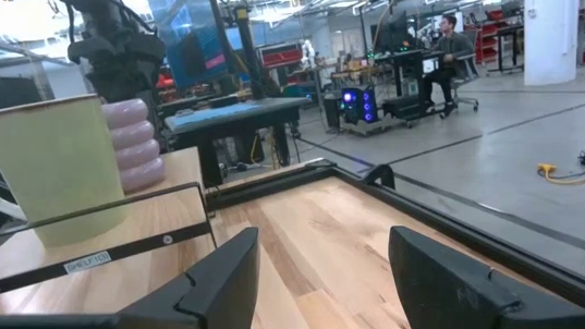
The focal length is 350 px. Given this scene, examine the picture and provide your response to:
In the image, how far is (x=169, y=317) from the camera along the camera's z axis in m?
0.056

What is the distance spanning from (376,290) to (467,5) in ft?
20.495

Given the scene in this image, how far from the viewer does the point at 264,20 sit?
516.3 cm

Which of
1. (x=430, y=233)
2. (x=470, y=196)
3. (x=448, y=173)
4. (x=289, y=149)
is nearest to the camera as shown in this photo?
(x=430, y=233)

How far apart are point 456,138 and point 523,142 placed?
650mm

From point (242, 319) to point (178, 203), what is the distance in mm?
289

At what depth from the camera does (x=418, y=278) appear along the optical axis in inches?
3.40

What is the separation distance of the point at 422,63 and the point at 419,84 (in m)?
0.267

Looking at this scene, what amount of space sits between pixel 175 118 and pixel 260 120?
0.328 m

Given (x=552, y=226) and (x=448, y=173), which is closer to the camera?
(x=552, y=226)

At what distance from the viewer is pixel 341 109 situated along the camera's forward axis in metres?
4.990

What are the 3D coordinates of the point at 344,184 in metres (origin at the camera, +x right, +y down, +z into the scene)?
(0.110, 0.043, 0.746)

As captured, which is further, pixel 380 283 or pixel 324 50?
pixel 324 50

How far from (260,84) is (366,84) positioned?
3708mm

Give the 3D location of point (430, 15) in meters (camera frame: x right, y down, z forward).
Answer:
(1.983, -2.127, 5.131)

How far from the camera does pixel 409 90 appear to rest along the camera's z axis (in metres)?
4.942

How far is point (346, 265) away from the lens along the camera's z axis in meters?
0.456

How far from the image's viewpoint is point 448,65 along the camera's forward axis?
4.847m

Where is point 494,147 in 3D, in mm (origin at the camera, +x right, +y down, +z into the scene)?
(1923, -159, 3373)

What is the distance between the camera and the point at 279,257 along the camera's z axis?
506mm

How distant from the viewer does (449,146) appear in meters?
3.638

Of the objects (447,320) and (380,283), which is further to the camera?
(380,283)

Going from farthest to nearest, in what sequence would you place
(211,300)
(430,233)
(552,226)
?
1. (552,226)
2. (430,233)
3. (211,300)
